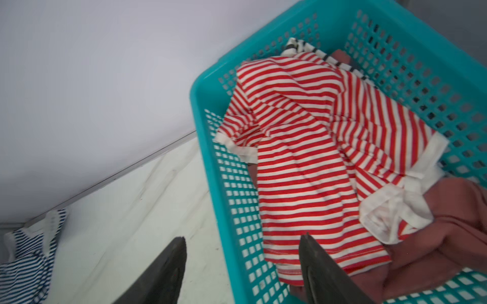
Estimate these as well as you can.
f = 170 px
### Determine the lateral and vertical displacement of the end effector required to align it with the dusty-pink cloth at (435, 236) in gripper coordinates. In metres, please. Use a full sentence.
The sideways and vertical offset from the gripper's axis to the dusty-pink cloth at (435, 236) is 0.179 m to the right and 0.051 m down.

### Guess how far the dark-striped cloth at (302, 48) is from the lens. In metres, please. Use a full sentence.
The camera sees the dark-striped cloth at (302, 48) at a depth of 0.229 m.

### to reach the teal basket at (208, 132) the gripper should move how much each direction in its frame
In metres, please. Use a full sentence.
The hand-frame displacement from the fingertips to the teal basket at (208, 132) is 0.047 m to the left, 0.001 m up and 0.159 m forward.

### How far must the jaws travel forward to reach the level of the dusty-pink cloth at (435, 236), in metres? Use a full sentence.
The fingertips would draw level with the dusty-pink cloth at (435, 236) after a forward move of 0.046 m.

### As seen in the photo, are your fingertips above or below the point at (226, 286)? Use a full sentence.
In the photo, the fingertips are above the point at (226, 286).

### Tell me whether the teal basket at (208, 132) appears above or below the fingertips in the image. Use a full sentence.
In the image, the teal basket at (208, 132) is above the fingertips.

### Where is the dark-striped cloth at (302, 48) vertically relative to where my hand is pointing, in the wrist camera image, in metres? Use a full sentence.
In the wrist camera image, the vertical offset of the dark-striped cloth at (302, 48) from the gripper's pointing line is 0.098 m up.

